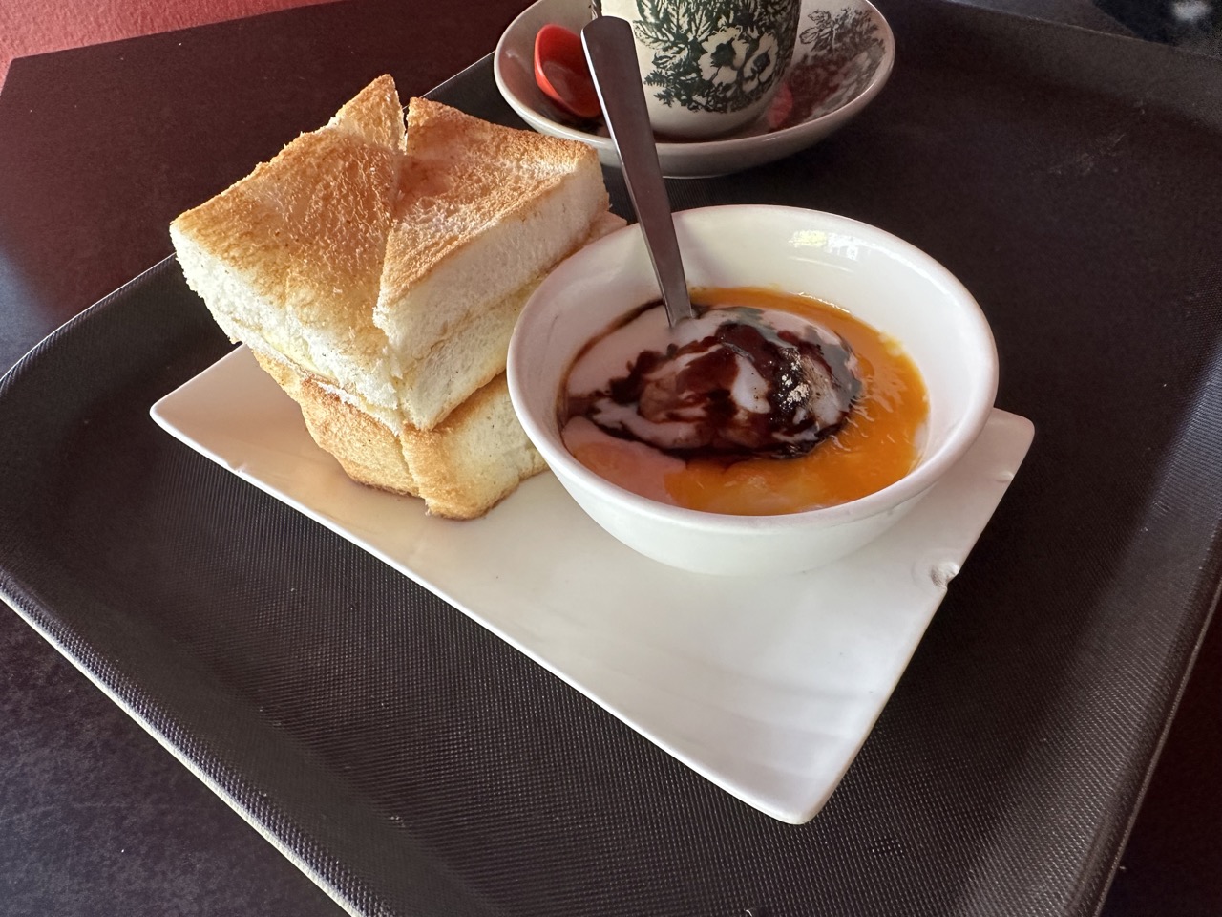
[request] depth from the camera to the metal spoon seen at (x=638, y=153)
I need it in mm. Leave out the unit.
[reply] 299
